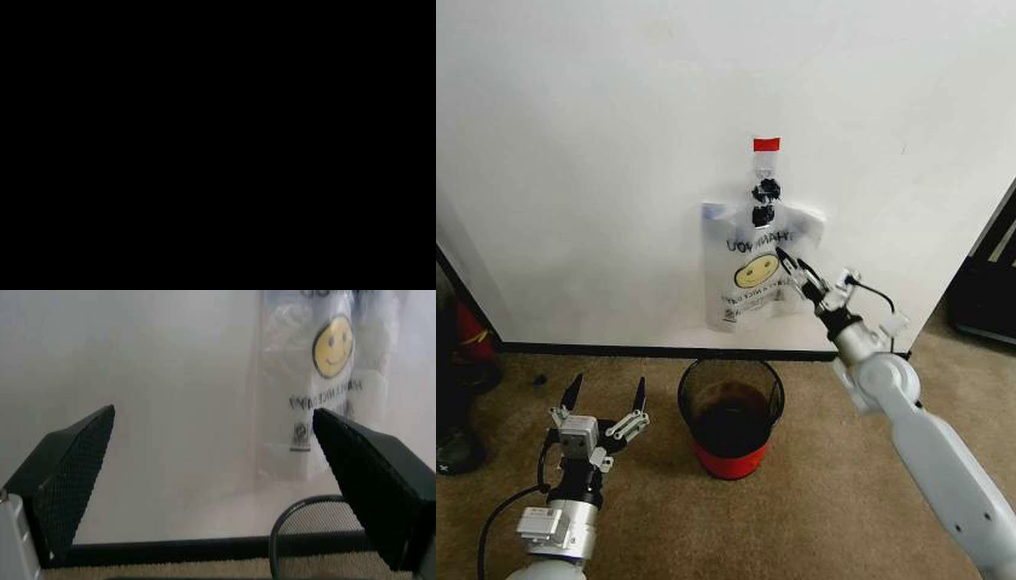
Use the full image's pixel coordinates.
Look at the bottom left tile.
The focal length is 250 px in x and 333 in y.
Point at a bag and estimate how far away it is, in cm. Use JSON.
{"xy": [327, 365], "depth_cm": 43.6}
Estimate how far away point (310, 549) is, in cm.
61.8
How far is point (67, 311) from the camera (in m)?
0.453
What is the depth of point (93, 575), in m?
0.587
